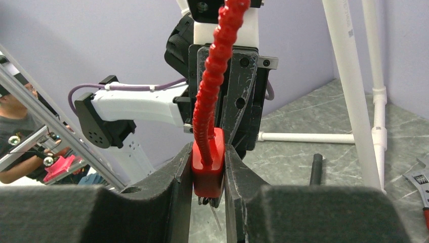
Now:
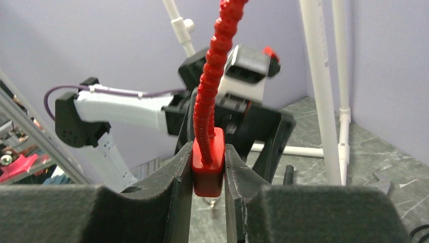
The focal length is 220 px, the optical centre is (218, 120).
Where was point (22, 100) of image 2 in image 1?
[51, 104]
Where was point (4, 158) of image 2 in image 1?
[47, 160]
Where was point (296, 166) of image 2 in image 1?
[325, 155]
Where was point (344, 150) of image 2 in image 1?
[380, 134]
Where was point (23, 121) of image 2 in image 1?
[55, 124]
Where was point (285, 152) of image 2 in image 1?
[311, 140]
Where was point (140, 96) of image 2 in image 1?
[152, 90]
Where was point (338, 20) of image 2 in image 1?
out of view
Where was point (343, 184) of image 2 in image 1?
[380, 172]
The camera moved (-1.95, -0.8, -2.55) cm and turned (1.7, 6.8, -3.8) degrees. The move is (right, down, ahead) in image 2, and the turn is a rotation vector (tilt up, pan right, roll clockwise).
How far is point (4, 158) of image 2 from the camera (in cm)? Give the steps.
Same point in image 1: (47, 160)
Lens distortion: small
With the camera's turn undone = (47, 160) rotated by (-1.7, -6.8, 3.8) degrees = (-3, 158)
Parallax in x = -3 - 4 = -7 px, too small to triangulate
Depth: about 121.0 cm
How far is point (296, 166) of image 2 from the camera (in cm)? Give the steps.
Same point in image 1: (325, 155)
Lens distortion: small
With the camera's turn undone = (325, 155) rotated by (-1.7, -6.8, 3.8) degrees = (292, 166)
Parallax in x = 292 - 296 = -4 px, too small to triangulate
Depth: about 66.8 cm
